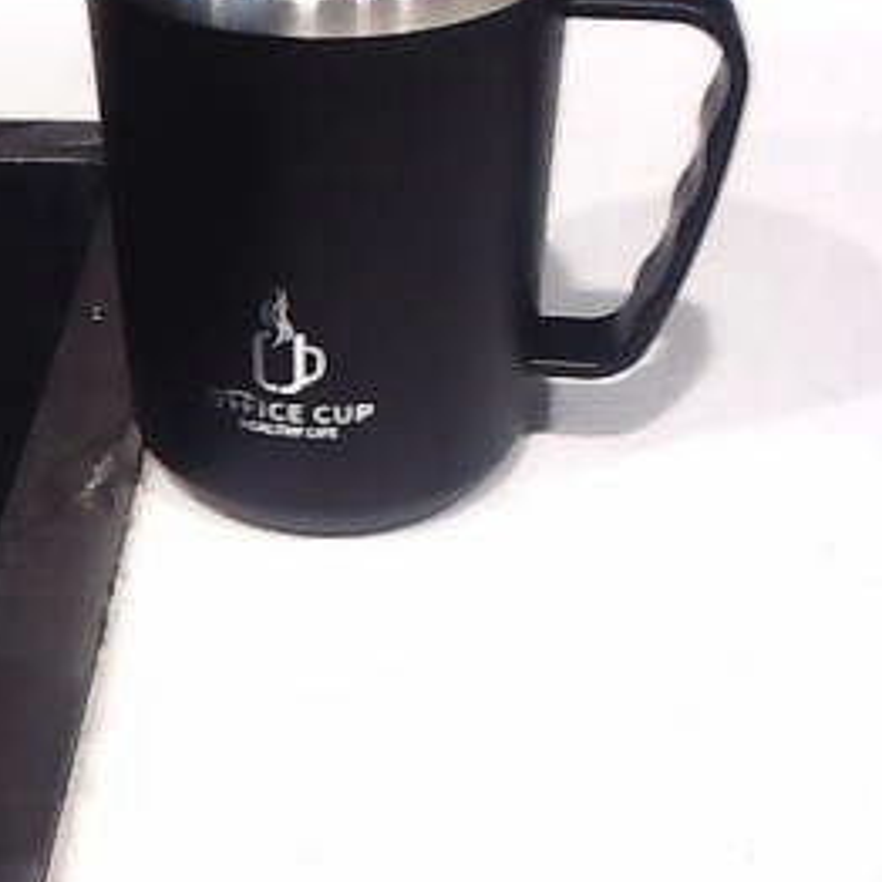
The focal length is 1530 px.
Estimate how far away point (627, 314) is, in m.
0.306
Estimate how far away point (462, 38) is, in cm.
23.9
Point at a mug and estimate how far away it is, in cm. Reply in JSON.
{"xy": [331, 8], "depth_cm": 23.1}
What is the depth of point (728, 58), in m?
0.263
